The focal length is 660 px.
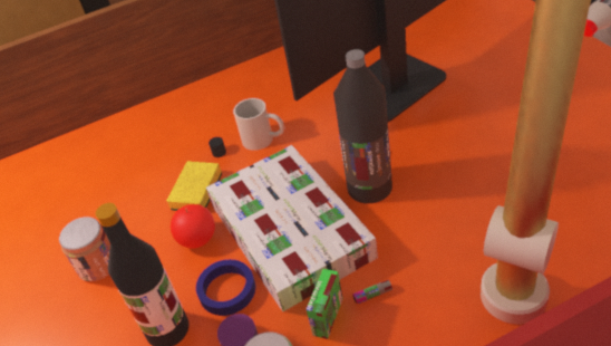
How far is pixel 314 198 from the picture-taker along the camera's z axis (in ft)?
3.964

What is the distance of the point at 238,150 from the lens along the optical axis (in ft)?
4.653

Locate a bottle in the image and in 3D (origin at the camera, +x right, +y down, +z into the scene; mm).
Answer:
[364, 132], at (100, -70, 1128)

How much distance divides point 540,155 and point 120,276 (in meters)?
0.606

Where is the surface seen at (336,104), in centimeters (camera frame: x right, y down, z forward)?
(5.2, -11.7, 112.1)

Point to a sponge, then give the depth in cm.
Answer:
(194,184), 131.7 cm

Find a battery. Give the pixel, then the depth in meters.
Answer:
[372,291], 1.095 meters

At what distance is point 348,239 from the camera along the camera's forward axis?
1.129 meters

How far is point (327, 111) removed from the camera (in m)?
1.468

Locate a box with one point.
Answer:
(291,226)

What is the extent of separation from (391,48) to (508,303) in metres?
0.599

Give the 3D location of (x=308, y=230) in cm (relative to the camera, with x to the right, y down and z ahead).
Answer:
(0.5, 10.0, 115.6)

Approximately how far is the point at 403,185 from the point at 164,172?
19.90 inches

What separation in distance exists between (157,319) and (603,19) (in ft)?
3.026

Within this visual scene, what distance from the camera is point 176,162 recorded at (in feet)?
4.655

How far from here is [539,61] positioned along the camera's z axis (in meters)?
0.787

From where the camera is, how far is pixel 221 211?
1.229m

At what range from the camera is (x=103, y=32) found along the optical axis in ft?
4.721
